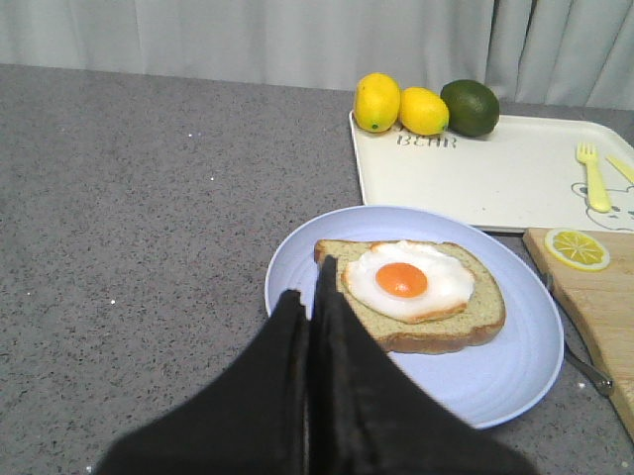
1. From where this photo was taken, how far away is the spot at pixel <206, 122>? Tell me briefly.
About 63.5 centimeters.
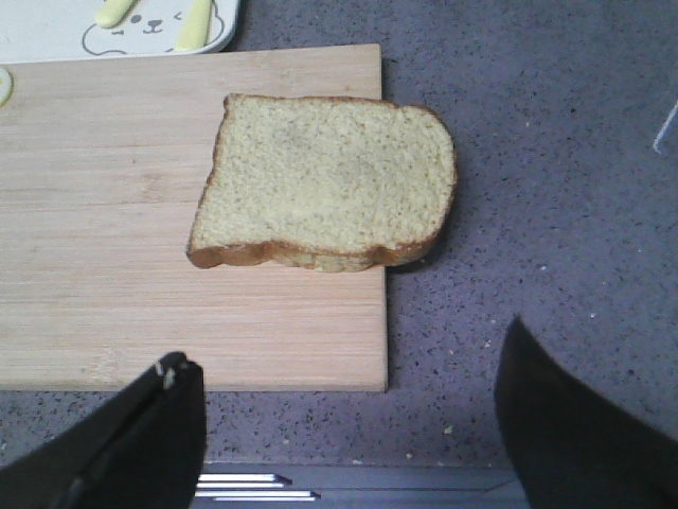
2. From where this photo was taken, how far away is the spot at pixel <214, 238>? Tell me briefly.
About 28.1 centimeters.
